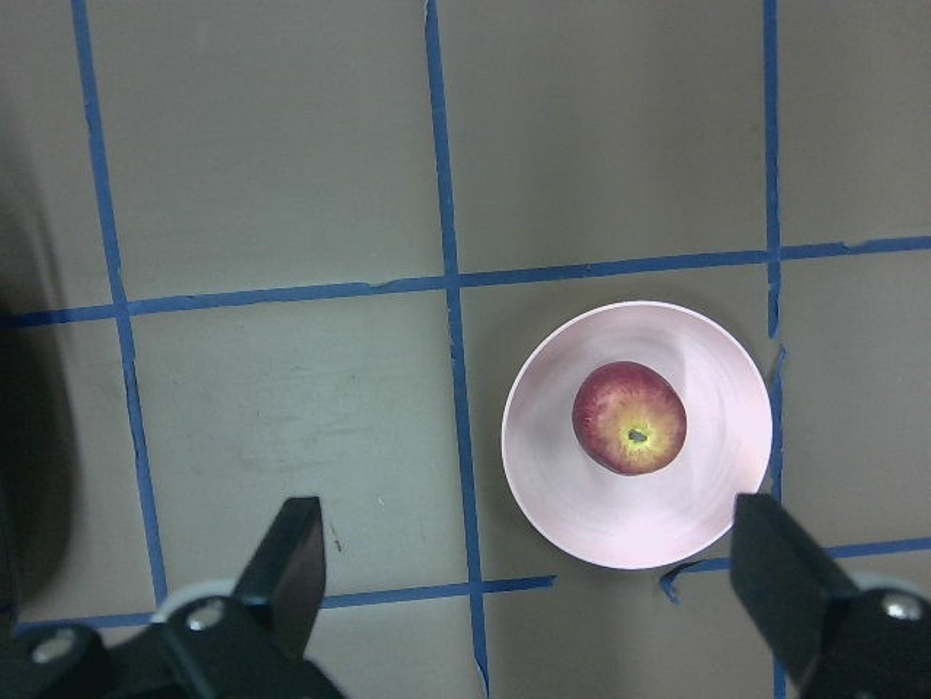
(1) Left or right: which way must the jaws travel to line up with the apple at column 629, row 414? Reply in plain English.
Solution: The side of the gripper that the apple at column 629, row 414 is on is the right.
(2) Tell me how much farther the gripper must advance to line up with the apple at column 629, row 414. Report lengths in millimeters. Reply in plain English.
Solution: The apple at column 629, row 414 lies ahead of the gripper tips, along the gripper axis, by 272 millimeters.
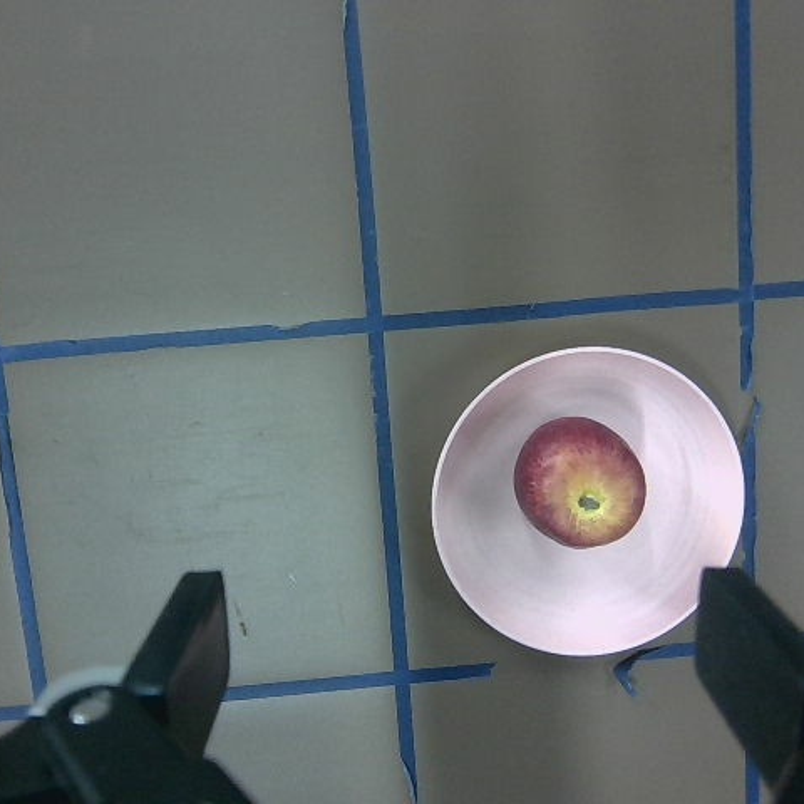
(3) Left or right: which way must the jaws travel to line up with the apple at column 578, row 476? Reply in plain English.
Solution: The side of the gripper that the apple at column 578, row 476 is on is the right.
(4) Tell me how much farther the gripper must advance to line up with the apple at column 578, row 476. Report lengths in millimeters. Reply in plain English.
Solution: The apple at column 578, row 476 lies ahead of the gripper tips, along the gripper axis, by 270 millimeters.
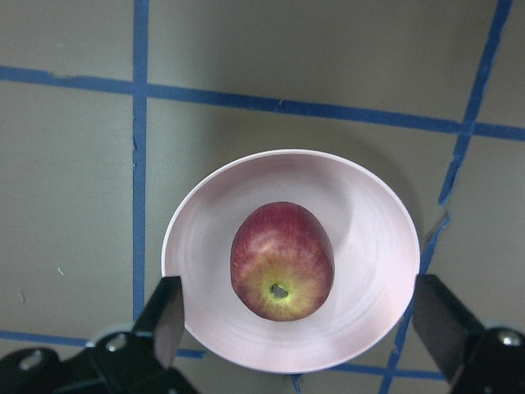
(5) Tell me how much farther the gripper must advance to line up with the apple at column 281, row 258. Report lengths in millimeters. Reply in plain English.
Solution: The apple at column 281, row 258 lies ahead of the gripper tips, along the gripper axis, by 75 millimeters.
